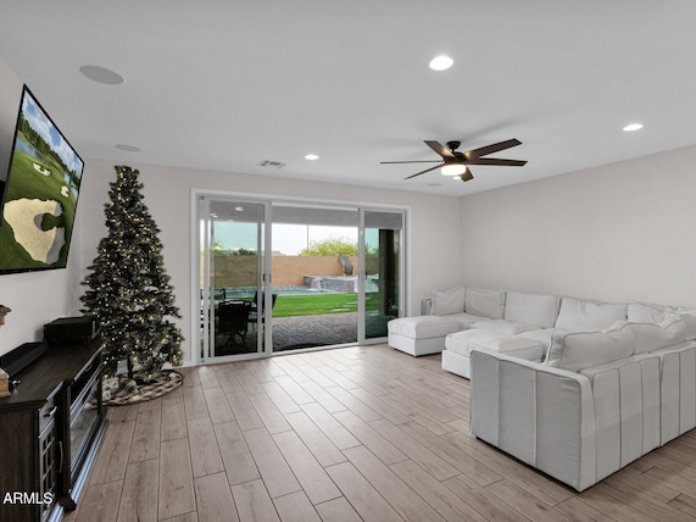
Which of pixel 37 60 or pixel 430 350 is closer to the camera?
pixel 37 60

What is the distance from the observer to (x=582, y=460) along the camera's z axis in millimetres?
2167

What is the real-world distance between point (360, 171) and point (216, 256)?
7.75 ft

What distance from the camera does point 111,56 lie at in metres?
2.30

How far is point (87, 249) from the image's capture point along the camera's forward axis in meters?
4.53

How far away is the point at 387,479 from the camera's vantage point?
2400 mm

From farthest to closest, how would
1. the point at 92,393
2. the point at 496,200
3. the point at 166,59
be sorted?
the point at 496,200 → the point at 92,393 → the point at 166,59

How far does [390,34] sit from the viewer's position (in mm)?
2058

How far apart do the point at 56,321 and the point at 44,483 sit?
162cm

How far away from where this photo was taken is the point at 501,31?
2.01m

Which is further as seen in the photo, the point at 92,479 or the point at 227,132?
the point at 227,132

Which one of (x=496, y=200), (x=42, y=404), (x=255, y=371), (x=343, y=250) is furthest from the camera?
(x=343, y=250)

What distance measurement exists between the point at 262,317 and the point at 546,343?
3822mm

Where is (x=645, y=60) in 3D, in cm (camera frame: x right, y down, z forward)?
(190, -128, 230)

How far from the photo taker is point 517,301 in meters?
5.67

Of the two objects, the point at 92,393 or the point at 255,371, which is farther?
the point at 255,371

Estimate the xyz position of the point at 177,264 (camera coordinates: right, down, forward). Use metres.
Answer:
(-2.27, 0.04, 4.93)

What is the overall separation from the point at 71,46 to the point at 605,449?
4.09 meters

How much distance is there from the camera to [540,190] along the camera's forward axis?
5712 mm

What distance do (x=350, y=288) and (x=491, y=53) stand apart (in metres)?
10.4

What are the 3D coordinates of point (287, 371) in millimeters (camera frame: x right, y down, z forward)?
(-786, 1430, 4758)

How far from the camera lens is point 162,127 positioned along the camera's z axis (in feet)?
11.5

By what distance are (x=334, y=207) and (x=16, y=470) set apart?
504cm
